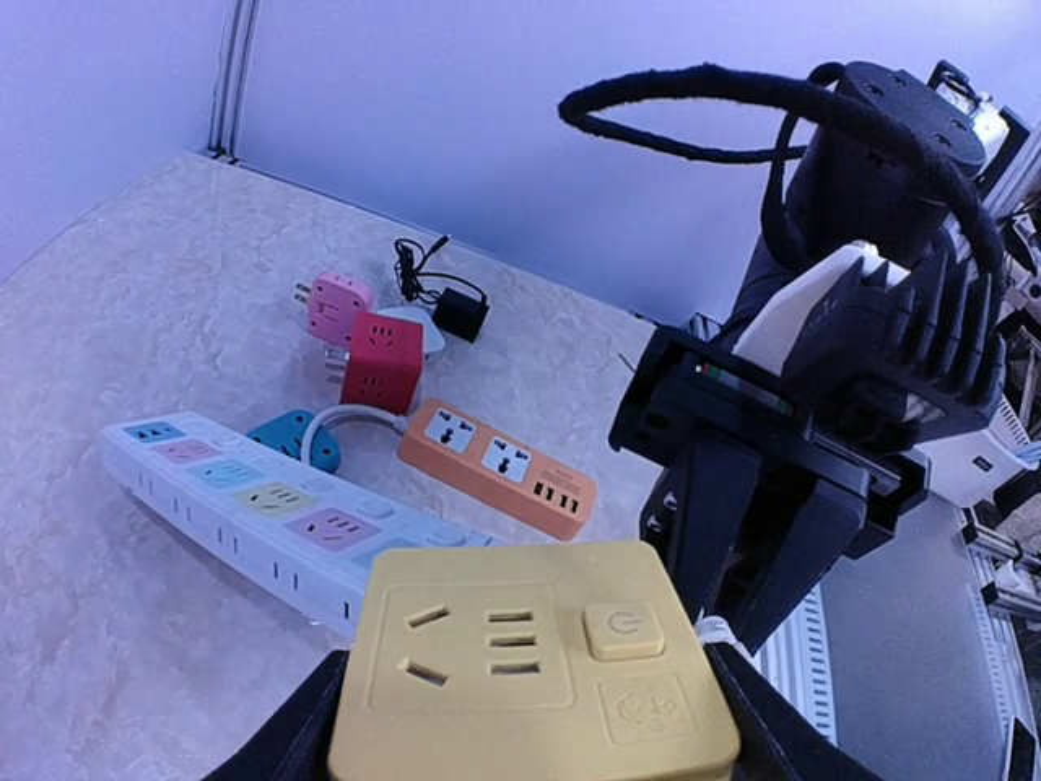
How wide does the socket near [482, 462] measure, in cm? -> About 5.5 centimeters
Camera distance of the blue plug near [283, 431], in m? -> About 0.408 meters
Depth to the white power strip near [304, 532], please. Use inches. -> About 9.7 inches
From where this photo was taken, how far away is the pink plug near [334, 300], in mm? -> About 475 millimeters
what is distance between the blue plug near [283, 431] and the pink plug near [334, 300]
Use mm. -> About 130 millimeters
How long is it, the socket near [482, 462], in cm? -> About 15.7 centimeters
